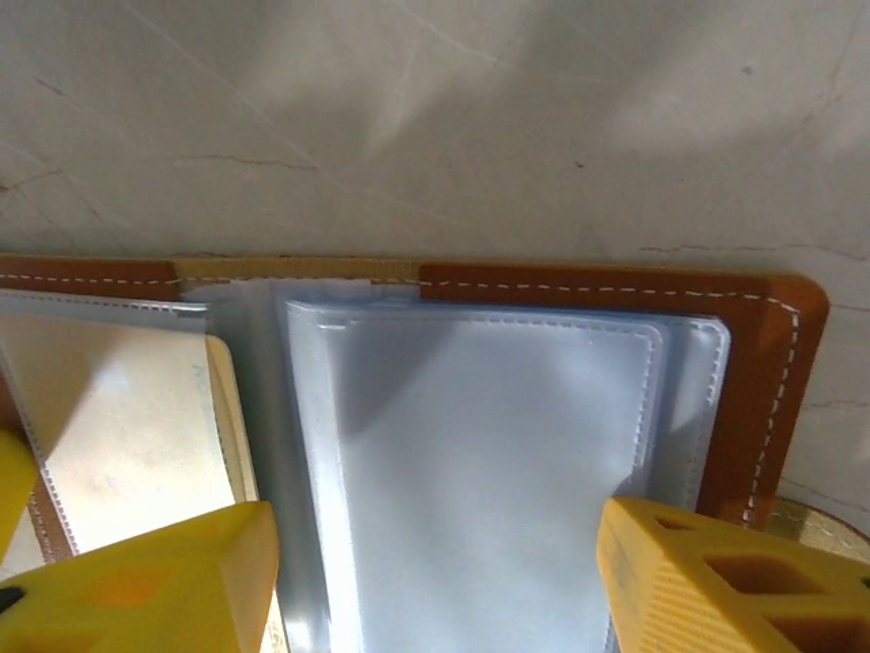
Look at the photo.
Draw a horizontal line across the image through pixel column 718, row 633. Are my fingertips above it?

yes

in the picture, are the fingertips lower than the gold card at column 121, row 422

yes

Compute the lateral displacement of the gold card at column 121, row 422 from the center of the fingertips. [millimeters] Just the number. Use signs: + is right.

-62

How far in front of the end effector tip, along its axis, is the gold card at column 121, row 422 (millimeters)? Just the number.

17

